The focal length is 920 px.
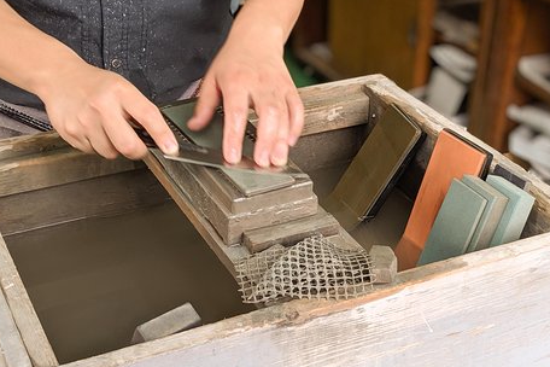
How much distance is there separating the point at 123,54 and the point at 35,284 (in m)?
0.34

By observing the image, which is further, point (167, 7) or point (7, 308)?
point (167, 7)

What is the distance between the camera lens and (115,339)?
3.34 feet

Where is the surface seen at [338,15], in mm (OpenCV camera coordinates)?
(231, -615, 3359)

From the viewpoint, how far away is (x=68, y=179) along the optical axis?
116 cm

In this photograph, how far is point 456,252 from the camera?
1.02 m

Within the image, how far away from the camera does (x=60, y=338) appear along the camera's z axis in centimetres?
101

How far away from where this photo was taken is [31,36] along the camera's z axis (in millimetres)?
1008

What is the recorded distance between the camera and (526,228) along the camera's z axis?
1.05 m

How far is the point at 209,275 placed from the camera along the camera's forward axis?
1.12m

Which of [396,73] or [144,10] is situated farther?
[396,73]

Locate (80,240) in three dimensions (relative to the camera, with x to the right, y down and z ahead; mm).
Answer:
(-248, 73, 1162)

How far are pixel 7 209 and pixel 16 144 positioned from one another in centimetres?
8

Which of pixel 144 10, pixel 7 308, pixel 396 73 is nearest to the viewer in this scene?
pixel 7 308

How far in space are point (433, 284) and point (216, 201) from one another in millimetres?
233

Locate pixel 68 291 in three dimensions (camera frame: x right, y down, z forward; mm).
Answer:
(-246, 128, 1083)

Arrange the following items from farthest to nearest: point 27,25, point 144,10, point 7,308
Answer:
point 144,10, point 27,25, point 7,308

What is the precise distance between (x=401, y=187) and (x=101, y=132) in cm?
47

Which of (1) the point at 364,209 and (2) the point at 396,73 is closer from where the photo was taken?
(1) the point at 364,209

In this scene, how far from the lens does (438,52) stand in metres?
2.89

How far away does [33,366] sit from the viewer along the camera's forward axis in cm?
78

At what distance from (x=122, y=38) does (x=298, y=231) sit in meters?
0.44

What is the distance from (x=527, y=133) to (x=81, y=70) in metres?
1.89
